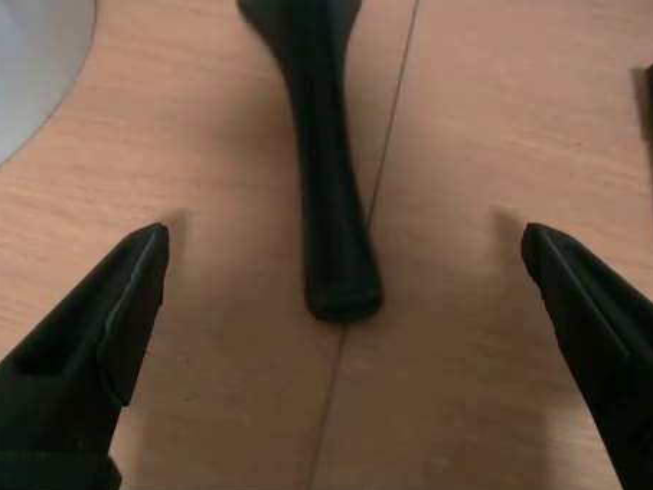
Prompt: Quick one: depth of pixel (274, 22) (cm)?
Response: about 16.6cm

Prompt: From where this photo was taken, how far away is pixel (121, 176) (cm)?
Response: about 15.3cm

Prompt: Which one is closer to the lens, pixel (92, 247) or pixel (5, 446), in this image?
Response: pixel (5, 446)

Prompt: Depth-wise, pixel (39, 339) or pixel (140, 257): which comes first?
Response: pixel (39, 339)

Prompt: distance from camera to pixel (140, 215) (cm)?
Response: about 14.9cm

